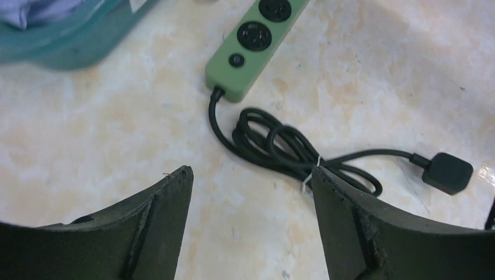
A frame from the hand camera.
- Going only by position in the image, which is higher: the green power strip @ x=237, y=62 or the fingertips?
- the green power strip @ x=237, y=62
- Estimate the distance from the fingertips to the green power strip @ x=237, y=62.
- approximately 0.142 meters
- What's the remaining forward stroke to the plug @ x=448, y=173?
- approximately 0.055 meters
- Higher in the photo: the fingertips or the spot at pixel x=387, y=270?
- the fingertips
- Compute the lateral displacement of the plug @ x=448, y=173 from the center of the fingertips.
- 0.197 meters right
